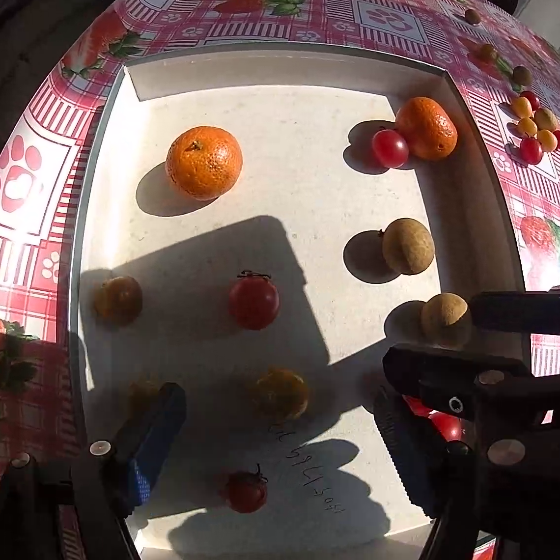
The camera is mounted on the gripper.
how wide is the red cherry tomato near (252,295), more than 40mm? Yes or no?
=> No.
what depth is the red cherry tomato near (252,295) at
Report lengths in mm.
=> 122mm.
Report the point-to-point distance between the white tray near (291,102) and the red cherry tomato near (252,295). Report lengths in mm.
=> 129mm.
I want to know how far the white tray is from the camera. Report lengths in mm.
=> 159mm.
